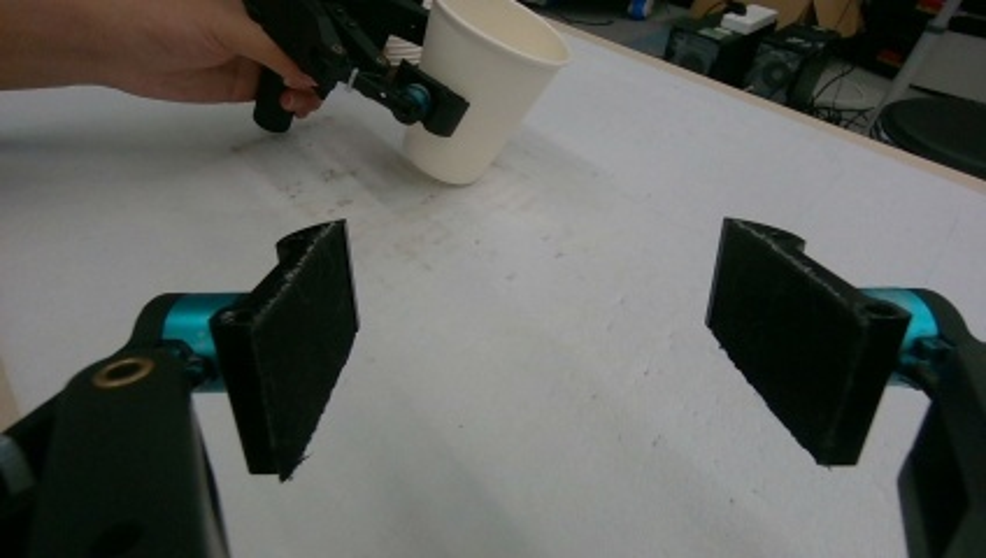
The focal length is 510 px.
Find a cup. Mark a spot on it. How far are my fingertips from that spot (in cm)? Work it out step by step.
Where the fingertips would meet: pixel (531, 317), depth: about 11.2 cm
Cup: pixel (494, 52), depth: about 24.3 cm
Forward = object depth - fingertip depth = 24.3 - 11.2 = 13.1 cm
Right of the fingertips: about -0.8 cm
Down from the fingertips: about -11.8 cm
Straight-line distance = sqrt(forward^2 + right^2 + down^2) = sqrt(13.1^2 + (-0.8)^2 + (-11.8)^2) = 17.6 cm
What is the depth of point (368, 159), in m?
0.33
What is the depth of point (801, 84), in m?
1.57
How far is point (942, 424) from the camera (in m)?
0.07
